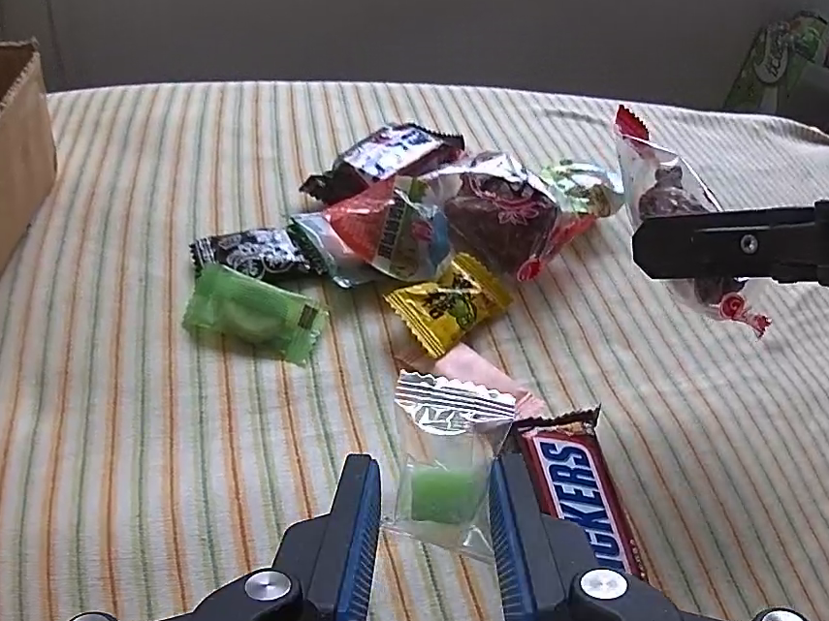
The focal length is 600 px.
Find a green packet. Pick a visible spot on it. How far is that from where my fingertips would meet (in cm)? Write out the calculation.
Where the fingertips would meet: at (433, 474), depth ≈ 13.1 cm
Green packet: at (265, 315), depth ≈ 19.1 cm
Ahead = object depth − fingertip depth = 19.1 − 13.1 = 6.0 cm
Right of the fingertips ≈ -5.6 cm
Down from the fingertips ≈ -3.6 cm
Straight-line distance = √(ahead² + right² + down²) = √(6.0² + (-5.6)² + (-3.6)²) = 9.0 cm
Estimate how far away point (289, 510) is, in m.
0.153
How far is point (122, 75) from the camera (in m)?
0.602
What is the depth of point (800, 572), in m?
0.165
